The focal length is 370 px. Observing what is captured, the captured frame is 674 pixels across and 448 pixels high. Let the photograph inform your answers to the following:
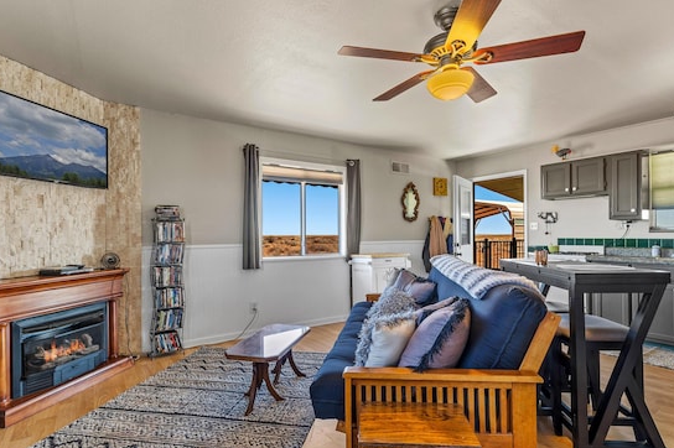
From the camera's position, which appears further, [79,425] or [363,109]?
[363,109]

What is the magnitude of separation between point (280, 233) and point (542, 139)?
3710 millimetres

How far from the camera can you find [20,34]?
95.3 inches

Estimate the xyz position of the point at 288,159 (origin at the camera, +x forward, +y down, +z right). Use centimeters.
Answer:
(462, -80, -60)

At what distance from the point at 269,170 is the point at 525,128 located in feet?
10.3

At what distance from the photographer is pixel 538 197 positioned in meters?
5.26

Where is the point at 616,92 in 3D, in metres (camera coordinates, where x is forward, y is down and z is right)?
(3.33, -1.18, 2.52)

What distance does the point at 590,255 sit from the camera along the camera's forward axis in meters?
4.37

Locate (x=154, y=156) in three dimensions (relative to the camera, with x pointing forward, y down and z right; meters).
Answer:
(3.84, -0.68, -1.86)

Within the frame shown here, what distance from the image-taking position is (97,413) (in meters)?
2.44

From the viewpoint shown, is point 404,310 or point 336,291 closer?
point 404,310

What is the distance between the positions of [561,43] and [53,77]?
3650 mm

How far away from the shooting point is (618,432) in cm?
212

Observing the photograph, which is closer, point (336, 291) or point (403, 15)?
point (403, 15)

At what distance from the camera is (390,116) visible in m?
4.05

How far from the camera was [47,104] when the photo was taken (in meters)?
3.09

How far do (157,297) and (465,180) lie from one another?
4444 mm

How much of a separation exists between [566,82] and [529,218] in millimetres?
2632

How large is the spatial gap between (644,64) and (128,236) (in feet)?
15.2

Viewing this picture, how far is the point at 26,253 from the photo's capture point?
2.85m

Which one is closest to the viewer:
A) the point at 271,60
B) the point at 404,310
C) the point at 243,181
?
the point at 404,310

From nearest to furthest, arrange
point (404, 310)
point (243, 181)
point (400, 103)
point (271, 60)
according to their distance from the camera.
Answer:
point (404, 310), point (271, 60), point (400, 103), point (243, 181)

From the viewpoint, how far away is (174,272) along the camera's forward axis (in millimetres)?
3640
